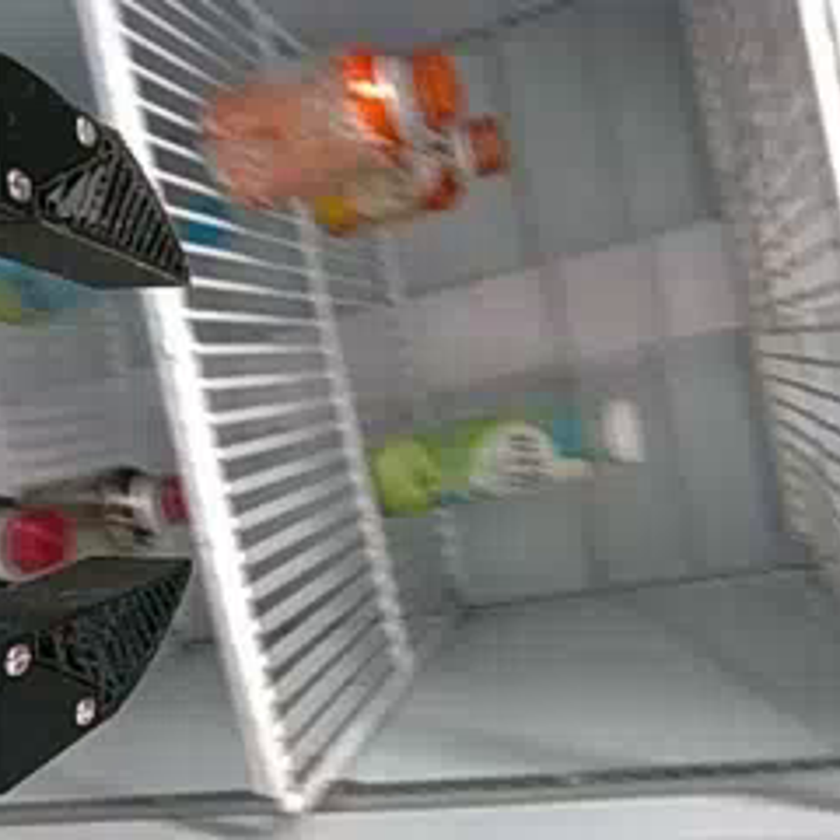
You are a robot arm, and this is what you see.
How broad is the bottle at (306, 131)? 50 millimeters
Depth to the bottle at (306, 131), please. 372 millimeters
What's the physical length of the bottle at (306, 131)? 128 millimeters
